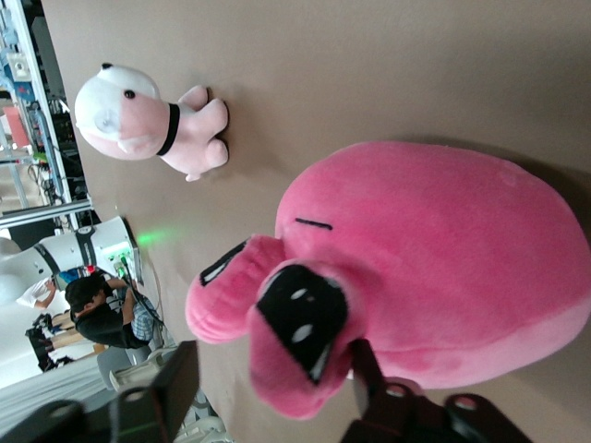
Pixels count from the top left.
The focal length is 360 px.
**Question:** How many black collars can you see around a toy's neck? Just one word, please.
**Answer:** One

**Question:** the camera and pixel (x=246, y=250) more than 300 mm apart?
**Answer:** no

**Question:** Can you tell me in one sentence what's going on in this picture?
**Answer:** Two pink stuffed toys, one large and one small, lie on a tan surface near a gripper's black jaws, with a white robot arm and people in a cluttered room behind.

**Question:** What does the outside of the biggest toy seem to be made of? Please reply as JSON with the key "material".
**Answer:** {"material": "soft plush fabric"}

